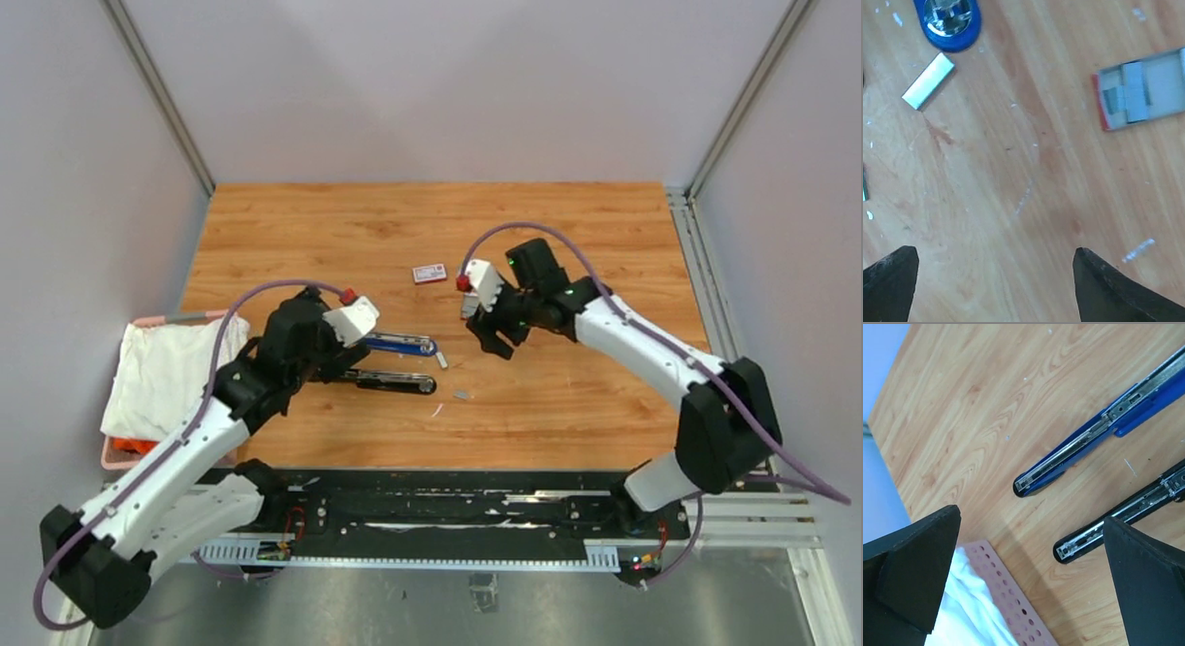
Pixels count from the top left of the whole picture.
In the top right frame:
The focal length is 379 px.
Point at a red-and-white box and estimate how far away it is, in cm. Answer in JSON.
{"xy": [1149, 87], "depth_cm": 24.3}
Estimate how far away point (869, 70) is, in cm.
23.7
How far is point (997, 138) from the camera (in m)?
0.249
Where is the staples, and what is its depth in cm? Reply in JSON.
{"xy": [927, 82], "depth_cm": 23.4}
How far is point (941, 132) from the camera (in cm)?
24.6
